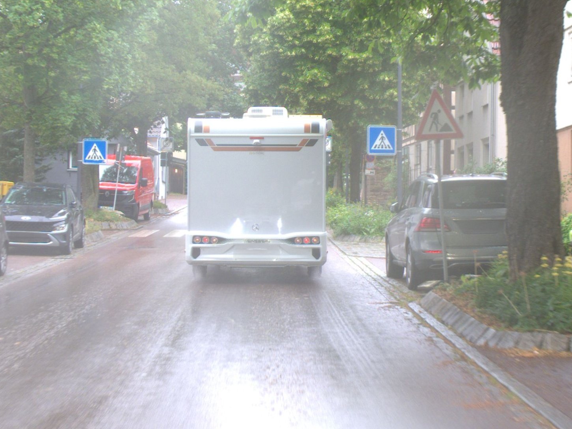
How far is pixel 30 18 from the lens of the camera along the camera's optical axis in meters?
31.5

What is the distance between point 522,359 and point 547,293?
1.93m

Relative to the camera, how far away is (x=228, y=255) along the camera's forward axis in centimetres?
2090

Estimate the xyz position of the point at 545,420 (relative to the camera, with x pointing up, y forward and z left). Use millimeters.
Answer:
(-1386, 9186, -1758)

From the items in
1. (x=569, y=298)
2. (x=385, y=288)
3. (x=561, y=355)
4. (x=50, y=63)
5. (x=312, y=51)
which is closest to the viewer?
(x=561, y=355)

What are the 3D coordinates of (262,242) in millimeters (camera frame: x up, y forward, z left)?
(-427, 20923, 365)

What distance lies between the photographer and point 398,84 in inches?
1811

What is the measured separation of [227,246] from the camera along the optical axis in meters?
20.9

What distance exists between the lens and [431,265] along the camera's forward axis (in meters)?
19.3

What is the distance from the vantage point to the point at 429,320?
16092 mm

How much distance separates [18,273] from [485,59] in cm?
906

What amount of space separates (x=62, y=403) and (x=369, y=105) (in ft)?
121

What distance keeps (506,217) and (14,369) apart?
9.88 metres

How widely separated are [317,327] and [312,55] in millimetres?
27014

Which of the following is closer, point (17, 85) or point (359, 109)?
point (17, 85)

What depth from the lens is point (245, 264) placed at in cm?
2093

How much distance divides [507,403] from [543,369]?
1.64 m

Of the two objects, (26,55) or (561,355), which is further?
(26,55)

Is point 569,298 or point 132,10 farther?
point 132,10

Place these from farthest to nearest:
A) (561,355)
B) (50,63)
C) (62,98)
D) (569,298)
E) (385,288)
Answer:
(62,98), (50,63), (385,288), (569,298), (561,355)

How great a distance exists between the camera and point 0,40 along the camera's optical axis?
35.6 metres

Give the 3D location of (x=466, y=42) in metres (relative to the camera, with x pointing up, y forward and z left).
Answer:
(2.69, 21.31, -2.84)

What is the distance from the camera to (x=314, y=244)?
20761 millimetres
